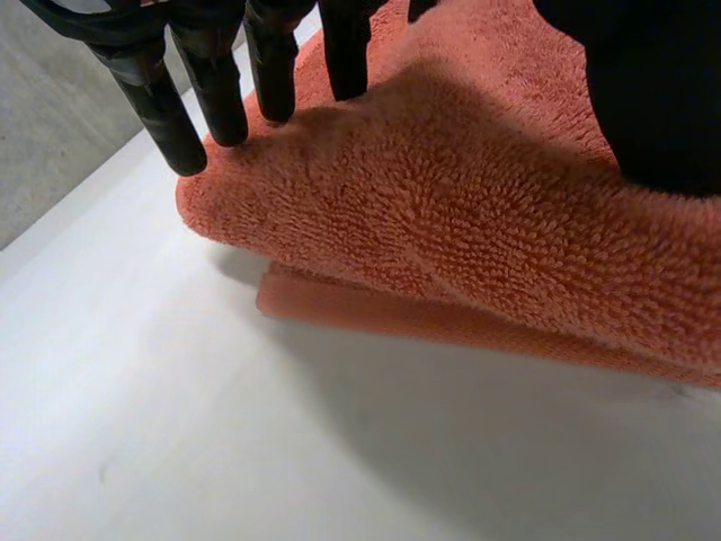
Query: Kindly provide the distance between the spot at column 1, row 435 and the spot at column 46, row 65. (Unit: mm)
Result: 492 mm
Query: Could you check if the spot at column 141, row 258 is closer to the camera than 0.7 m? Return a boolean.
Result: true
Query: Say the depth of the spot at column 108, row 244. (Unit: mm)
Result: 331 mm
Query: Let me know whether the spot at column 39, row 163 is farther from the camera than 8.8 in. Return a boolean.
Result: true
